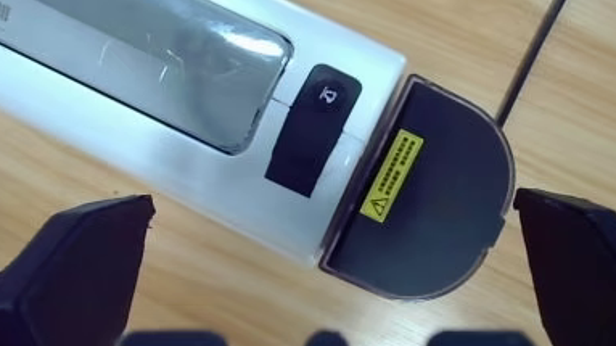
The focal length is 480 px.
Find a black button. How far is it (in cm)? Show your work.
Location: (314, 127)
Opposite edges: (284, 185), (338, 72)
Apparent size = √((338 − 284)² + (185 − 72)²) = 125 px
True size ≈ 4.7 cm
Distance from the camera = focal length × true size / apparent size = 480 × 4.7 / 125 = 18.0 cm
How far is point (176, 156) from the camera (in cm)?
18.9
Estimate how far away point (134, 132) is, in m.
0.188
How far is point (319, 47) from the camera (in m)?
0.183
